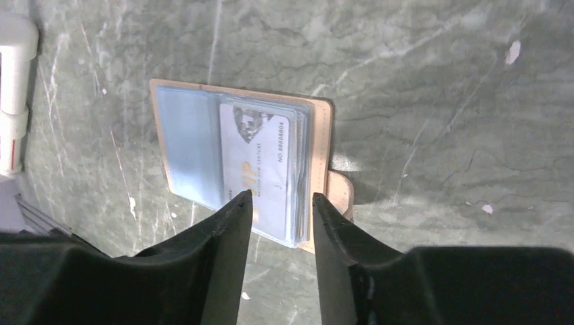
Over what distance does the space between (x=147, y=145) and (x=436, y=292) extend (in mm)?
294

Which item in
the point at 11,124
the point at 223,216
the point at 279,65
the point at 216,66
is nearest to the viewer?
the point at 223,216

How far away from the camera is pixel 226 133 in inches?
7.73

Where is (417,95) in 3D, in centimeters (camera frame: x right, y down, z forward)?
(5.8, -3.0, 13.5)

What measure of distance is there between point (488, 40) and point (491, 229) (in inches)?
3.31

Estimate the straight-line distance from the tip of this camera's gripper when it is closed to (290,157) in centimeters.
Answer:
3.3

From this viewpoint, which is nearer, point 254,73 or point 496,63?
point 496,63

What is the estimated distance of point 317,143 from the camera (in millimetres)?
169

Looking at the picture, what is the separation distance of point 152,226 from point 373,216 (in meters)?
0.266

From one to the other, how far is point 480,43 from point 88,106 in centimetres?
36.6

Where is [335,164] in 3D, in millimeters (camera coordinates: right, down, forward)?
(25, 2, 172)

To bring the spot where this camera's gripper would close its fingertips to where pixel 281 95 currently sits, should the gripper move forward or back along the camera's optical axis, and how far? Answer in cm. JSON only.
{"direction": "forward", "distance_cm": 2.5}

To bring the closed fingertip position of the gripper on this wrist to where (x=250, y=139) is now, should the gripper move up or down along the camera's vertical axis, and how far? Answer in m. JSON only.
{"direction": "up", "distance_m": 0.032}

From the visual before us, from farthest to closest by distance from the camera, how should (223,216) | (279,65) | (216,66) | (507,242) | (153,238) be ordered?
(153,238)
(216,66)
(279,65)
(507,242)
(223,216)

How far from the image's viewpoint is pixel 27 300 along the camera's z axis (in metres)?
0.030

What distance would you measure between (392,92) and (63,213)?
1.967ft

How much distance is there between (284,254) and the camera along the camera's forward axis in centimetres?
22.3

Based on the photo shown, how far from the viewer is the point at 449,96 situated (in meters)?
0.129

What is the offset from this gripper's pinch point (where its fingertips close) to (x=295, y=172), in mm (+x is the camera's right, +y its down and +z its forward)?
(8, -12, 28)

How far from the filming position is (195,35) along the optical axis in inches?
7.87

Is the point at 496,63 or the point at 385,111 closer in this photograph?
the point at 496,63

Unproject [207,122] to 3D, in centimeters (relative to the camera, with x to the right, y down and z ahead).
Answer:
(-6.0, -2.8, 20.8)

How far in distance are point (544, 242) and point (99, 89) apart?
367mm

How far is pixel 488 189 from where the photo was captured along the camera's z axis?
5.19 inches

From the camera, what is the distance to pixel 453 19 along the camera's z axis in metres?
0.119

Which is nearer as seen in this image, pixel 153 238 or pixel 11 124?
pixel 153 238

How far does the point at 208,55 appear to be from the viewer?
199 mm
